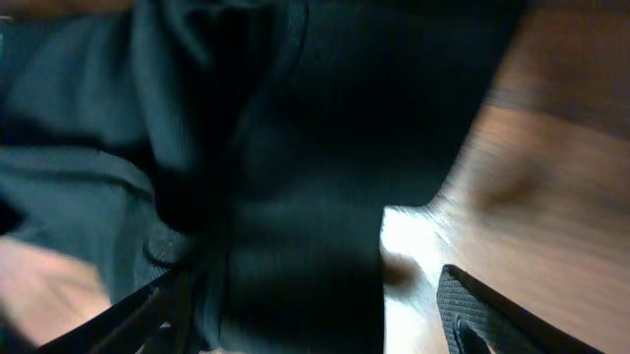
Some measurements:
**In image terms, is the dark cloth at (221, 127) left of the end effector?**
Yes.

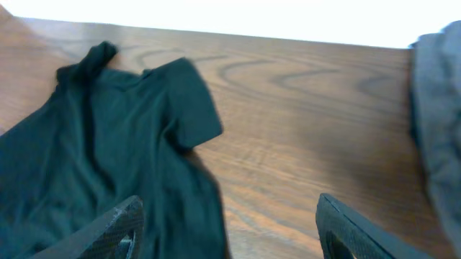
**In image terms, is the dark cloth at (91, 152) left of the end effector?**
Yes.

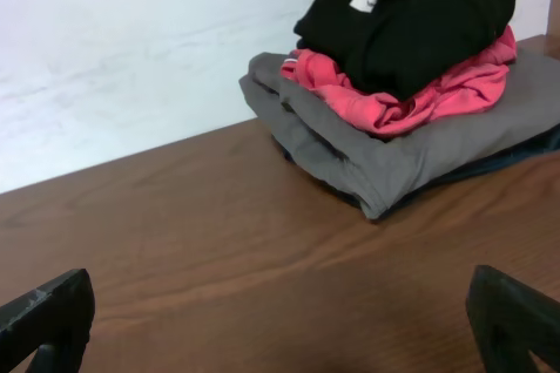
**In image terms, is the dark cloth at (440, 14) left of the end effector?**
No.

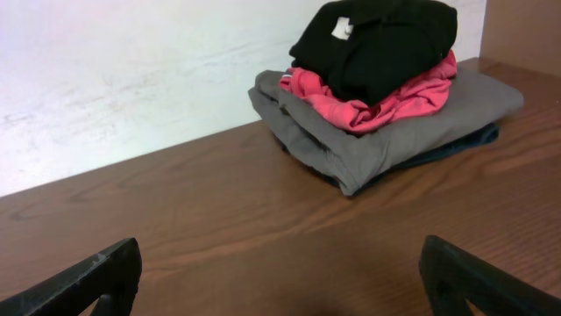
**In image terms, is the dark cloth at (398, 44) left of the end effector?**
No.

